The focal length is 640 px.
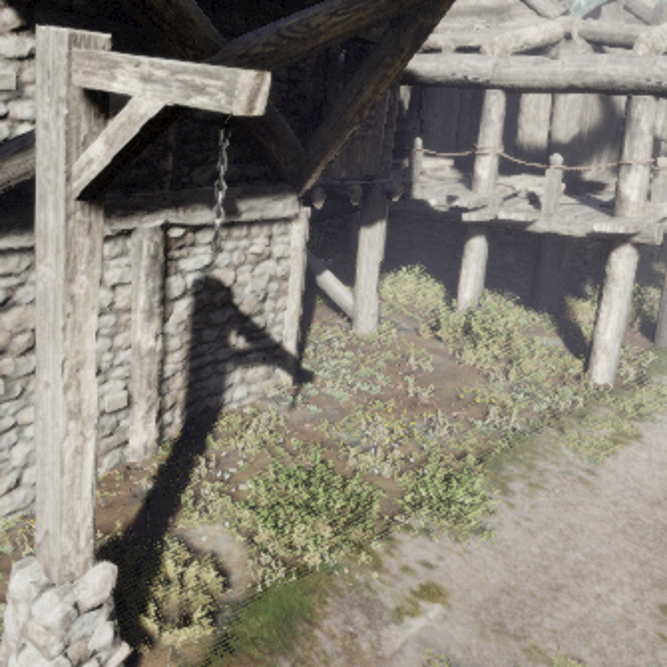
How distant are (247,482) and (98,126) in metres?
4.48

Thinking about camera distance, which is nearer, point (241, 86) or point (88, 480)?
point (241, 86)

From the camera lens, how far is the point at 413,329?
1164 centimetres

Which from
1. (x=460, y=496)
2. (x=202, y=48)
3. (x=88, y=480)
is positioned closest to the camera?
(x=88, y=480)

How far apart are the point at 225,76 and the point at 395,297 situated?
10.6 meters

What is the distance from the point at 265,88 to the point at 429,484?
17.2 ft

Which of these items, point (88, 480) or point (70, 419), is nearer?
point (70, 419)

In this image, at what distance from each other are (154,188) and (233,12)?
7.12 feet

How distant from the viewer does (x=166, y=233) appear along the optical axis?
6.79 meters

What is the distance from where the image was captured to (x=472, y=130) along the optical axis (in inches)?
533

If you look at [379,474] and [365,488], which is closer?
[365,488]

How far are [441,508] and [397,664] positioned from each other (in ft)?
5.59

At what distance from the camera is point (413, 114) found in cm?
1426

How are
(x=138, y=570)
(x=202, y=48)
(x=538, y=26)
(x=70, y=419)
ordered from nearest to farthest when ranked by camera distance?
(x=70, y=419), (x=202, y=48), (x=138, y=570), (x=538, y=26)

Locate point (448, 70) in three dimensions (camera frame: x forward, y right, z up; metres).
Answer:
(11.13, 2.05, 4.77)

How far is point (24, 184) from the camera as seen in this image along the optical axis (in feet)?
16.5

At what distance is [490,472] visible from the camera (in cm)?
787

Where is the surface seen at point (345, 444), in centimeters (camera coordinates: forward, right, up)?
(824, 11, -133)

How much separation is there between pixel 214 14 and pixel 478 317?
6767 millimetres

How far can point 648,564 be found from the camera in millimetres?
6674

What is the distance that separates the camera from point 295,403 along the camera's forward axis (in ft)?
29.4

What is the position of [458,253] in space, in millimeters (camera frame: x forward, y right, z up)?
(14177, 2709, 1840)

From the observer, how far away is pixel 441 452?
8.30 metres
